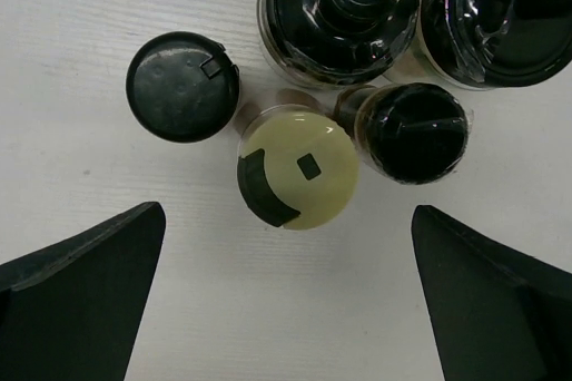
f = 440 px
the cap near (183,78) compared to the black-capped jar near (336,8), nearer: The black-capped jar
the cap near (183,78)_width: 4.1 cm
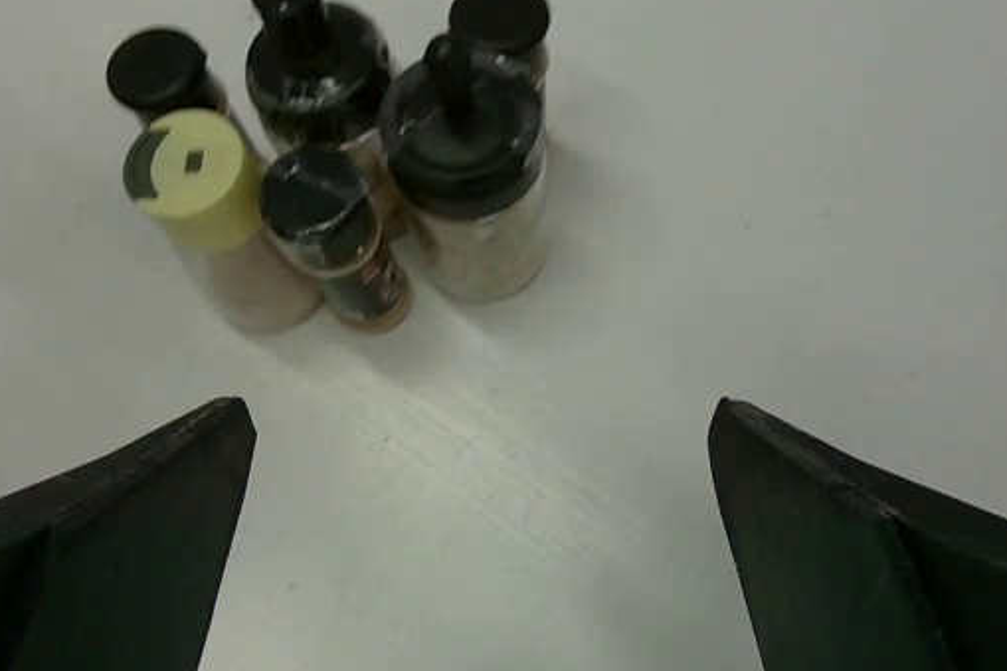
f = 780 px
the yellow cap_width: 5.5 cm
